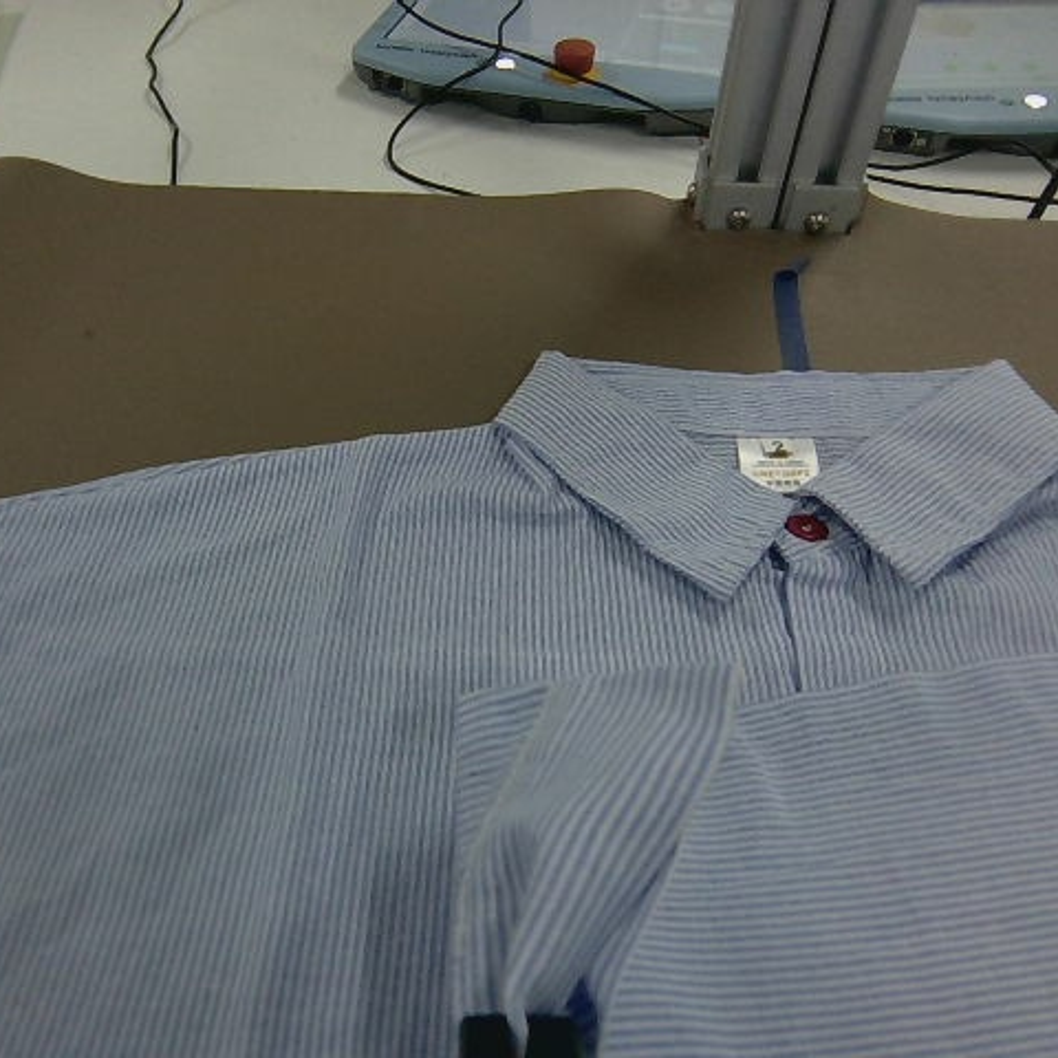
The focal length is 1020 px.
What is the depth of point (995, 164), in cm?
69.4
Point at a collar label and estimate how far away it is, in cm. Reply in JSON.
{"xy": [776, 463], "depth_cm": 35.2}
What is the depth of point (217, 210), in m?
0.46
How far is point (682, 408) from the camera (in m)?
0.37
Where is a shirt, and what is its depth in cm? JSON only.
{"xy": [91, 759], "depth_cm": 27.2}
